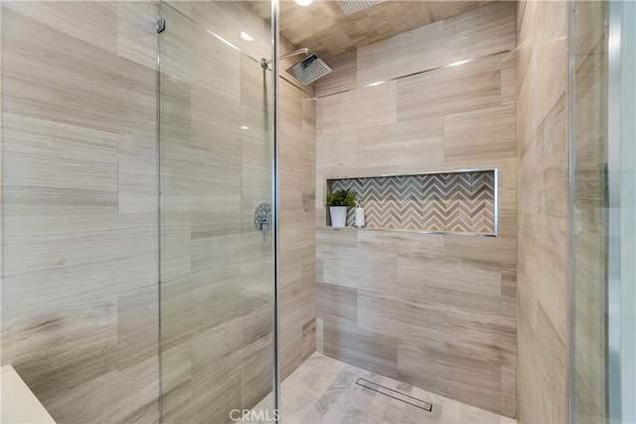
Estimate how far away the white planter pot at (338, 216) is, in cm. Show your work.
Endpoints: (338, 206), (338, 228)
True size: about 16.4 cm
Size in the image = 228 - 206 = 22 px
Focal length: about 260 px
Depth = focal length * true size / size in the image = 260 * 16.4 / 22 = 193.8 cm
